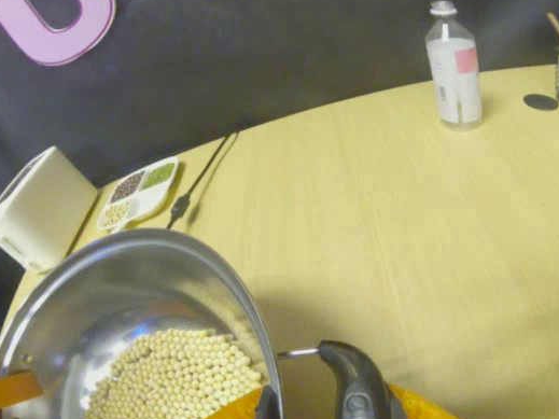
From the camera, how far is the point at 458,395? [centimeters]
That's 19.1 cm.
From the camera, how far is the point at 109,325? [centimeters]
That's 23.5 cm.
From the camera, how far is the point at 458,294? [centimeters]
That's 25.2 cm.
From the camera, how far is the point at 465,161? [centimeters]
That's 36.0 cm.
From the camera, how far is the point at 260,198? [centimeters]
That's 45.8 cm.
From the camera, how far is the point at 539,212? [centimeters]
That's 26.8 cm.
